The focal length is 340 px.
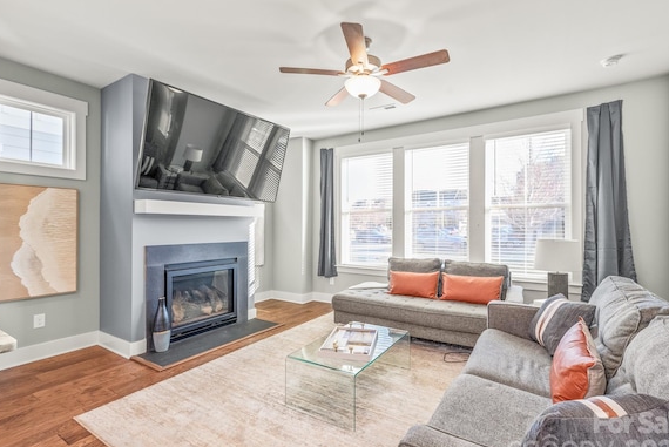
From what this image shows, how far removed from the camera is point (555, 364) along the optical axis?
1538 millimetres

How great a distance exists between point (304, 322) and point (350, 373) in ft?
7.31

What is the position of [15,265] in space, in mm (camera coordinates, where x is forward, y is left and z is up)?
(2855, 2678, -359)

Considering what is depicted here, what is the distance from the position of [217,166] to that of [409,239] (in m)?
2.57

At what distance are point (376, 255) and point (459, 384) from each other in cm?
323

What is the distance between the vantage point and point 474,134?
4.03m

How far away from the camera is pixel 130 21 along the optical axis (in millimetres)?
2331

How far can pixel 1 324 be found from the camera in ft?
9.21

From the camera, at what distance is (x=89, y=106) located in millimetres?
3377

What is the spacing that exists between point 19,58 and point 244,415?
339 centimetres

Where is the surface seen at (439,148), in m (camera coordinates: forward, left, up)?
(4.31, -1.35, 0.96)

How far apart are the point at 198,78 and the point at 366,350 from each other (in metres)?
2.85

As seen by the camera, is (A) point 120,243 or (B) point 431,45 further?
(A) point 120,243

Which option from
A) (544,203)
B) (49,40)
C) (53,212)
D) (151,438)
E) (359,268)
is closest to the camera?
(151,438)

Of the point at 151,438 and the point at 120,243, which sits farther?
the point at 120,243

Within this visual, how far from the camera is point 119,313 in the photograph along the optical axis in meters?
3.18

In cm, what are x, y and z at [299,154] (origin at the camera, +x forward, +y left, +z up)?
(525, 53, 107)

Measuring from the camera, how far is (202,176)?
339cm

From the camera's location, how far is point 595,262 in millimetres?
3273

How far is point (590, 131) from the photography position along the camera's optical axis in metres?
3.35

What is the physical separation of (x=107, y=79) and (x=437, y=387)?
155 inches

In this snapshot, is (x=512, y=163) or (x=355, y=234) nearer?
(x=512, y=163)

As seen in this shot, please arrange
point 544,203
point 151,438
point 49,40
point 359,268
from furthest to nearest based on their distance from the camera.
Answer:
point 359,268 → point 544,203 → point 49,40 → point 151,438
